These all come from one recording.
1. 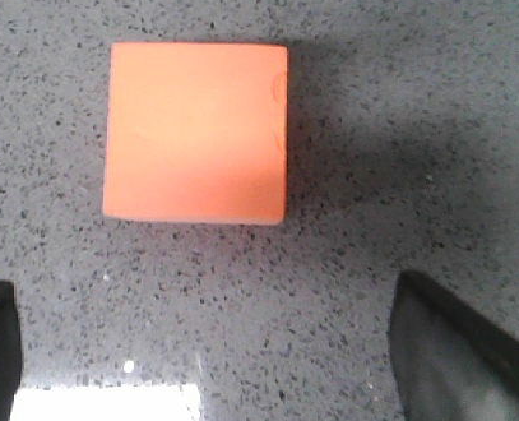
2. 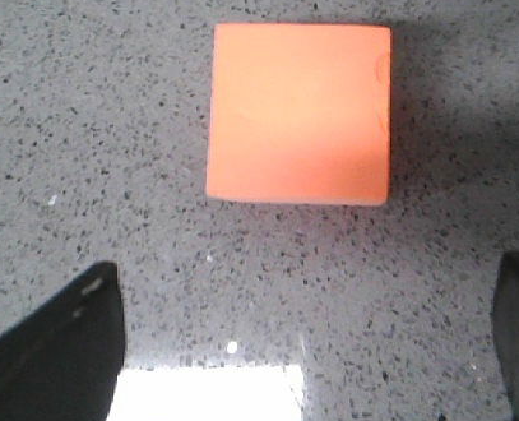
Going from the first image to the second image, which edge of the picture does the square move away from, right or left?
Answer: left
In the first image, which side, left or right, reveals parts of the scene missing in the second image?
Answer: right
